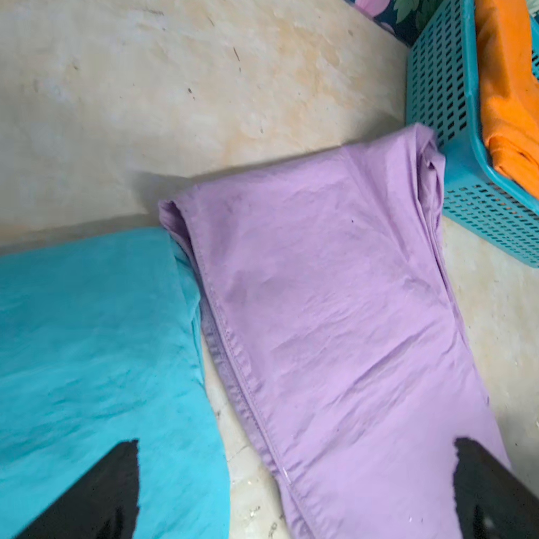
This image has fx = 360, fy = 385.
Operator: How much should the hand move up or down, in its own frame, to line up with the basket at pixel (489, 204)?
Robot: down: 3.0 centimetres
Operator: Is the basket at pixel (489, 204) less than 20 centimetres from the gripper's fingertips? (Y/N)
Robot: N
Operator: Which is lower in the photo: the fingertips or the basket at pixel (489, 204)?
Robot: the fingertips
